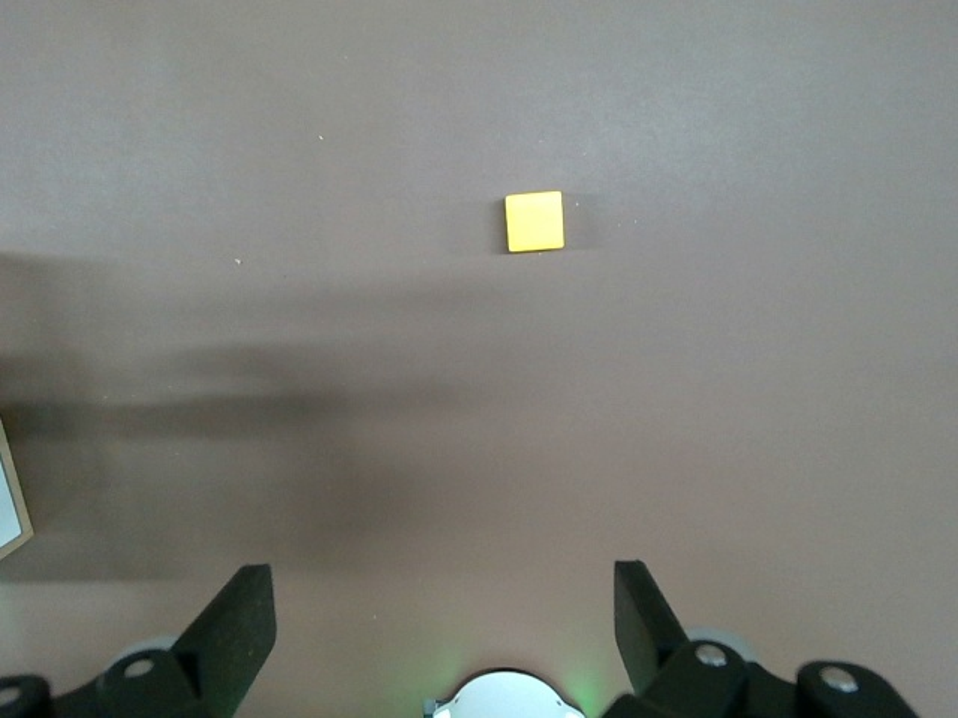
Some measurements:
How far away along the pointing direction is the small bright yellow cube block @ (533, 216) from the gripper fingertips?

383 millimetres

Which way is the small bright yellow cube block @ (533, 216) from the fingertips, left or right, and how far?

right 61 millimetres

From the wrist camera's point of view, how high or low is the small bright yellow cube block @ (533, 216) relative to the gripper's aim?

up 149 millimetres

